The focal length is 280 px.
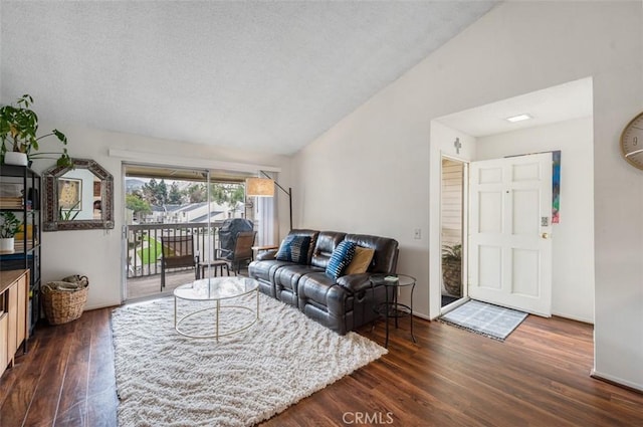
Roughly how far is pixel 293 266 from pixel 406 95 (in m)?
2.54

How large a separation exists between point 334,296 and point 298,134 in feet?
9.16

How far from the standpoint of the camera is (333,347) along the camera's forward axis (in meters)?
2.51

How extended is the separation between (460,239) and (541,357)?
1.87 m

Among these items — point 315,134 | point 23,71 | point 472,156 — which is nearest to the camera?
point 23,71

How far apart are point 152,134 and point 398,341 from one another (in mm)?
3994

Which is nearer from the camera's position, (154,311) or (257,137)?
(154,311)

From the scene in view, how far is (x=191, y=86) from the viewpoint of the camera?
3059 mm

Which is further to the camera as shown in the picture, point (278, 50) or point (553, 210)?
point (553, 210)

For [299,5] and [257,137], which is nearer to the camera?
[299,5]

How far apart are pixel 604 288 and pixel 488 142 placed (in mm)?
2316

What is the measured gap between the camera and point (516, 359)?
2.40 metres

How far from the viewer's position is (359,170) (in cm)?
404

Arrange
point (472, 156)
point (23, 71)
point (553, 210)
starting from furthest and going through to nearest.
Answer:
1. point (472, 156)
2. point (553, 210)
3. point (23, 71)

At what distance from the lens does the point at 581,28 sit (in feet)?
7.28

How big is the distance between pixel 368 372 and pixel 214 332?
1.57m

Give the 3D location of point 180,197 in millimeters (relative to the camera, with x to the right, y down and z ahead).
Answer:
(-2190, -249, 4363)

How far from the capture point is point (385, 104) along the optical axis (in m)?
3.66

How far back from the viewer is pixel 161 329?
2891mm

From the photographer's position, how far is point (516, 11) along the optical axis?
2523mm

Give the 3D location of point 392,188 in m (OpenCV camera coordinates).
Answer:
(0.90, -0.32, 3.57)

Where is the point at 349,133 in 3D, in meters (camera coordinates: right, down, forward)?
(0.41, -1.20, 4.18)

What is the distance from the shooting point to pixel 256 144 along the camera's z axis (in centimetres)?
463
